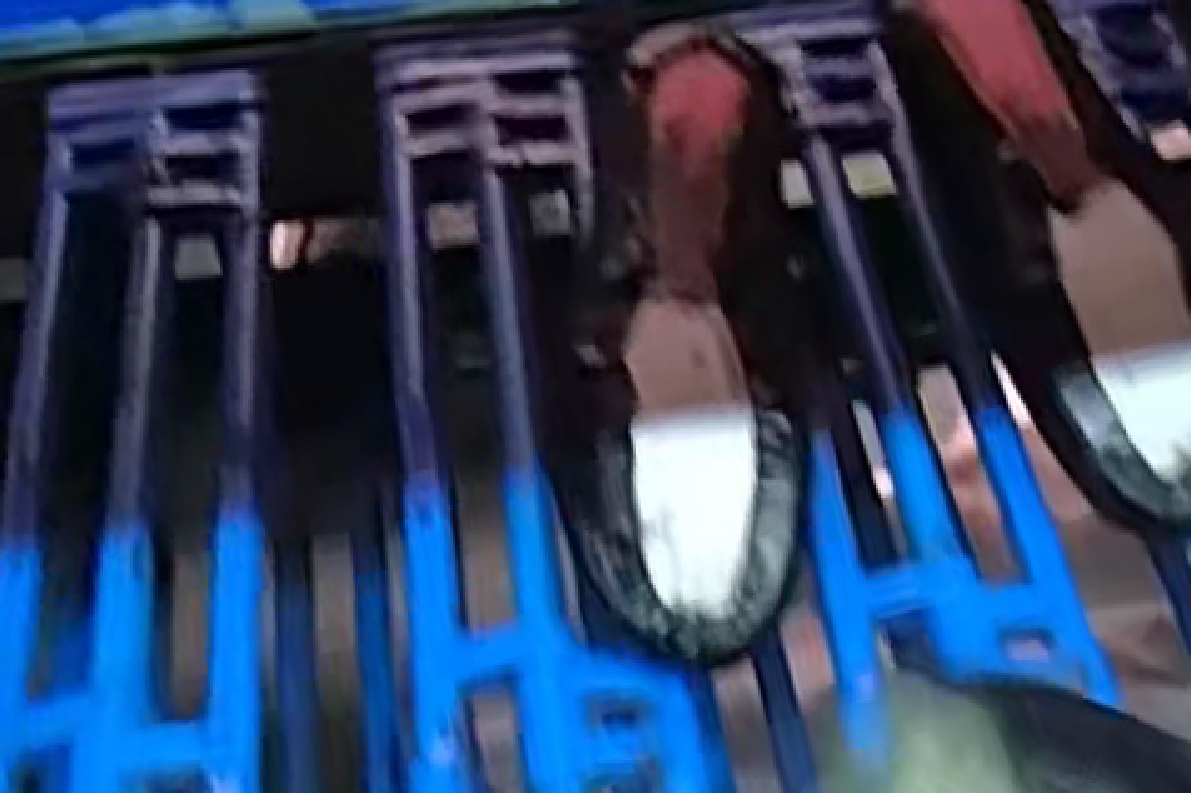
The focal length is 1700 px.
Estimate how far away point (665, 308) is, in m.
0.587
